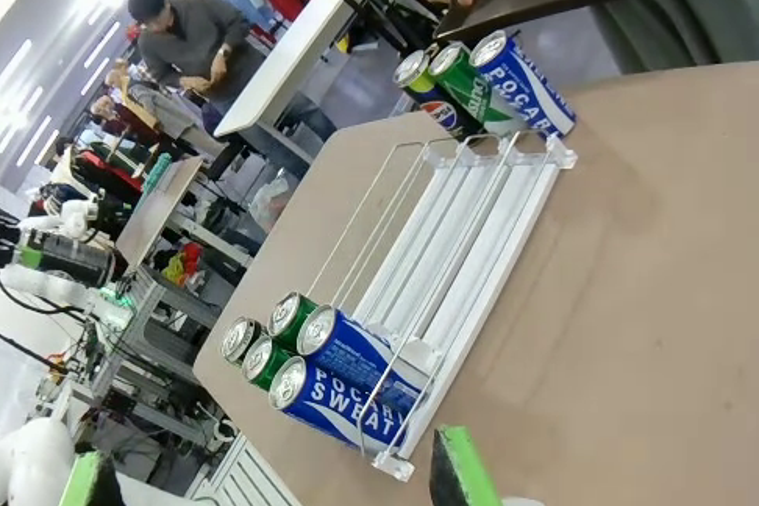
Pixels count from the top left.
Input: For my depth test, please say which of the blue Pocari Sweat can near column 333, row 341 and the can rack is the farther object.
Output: The can rack.
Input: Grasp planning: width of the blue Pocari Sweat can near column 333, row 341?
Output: 4.7 cm.
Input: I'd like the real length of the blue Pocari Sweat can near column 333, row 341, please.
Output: 12.9 cm.
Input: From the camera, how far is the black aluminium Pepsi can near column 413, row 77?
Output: 64.9 cm.
